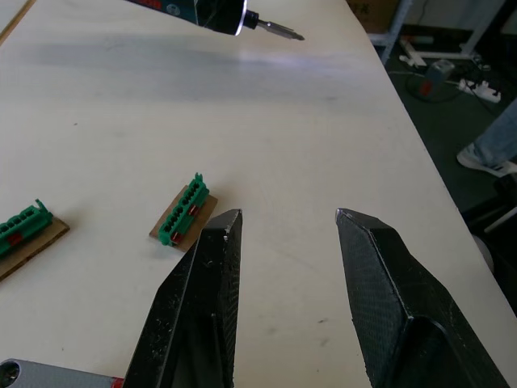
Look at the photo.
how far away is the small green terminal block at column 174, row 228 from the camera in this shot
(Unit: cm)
Estimated at 18.2 cm.
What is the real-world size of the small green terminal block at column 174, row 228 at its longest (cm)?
Around 4.6 cm, longest side.
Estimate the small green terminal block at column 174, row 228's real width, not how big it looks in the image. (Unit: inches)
0.5 in or so.
